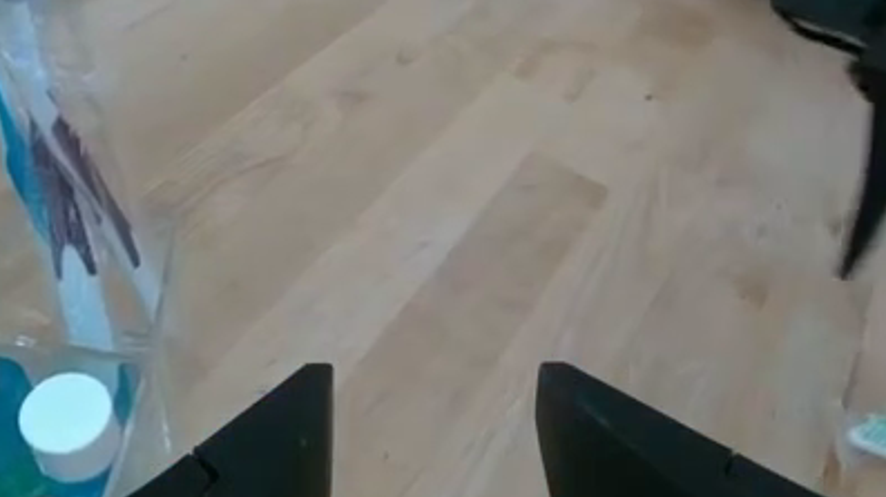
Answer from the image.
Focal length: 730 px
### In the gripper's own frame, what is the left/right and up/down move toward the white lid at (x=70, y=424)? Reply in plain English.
Adjust 84mm left and 44mm down.

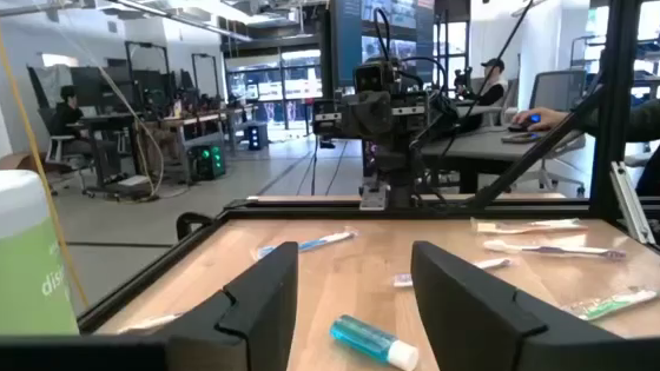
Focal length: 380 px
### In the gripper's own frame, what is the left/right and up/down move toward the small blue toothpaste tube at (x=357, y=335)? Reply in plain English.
Adjust 29mm right and 213mm down.

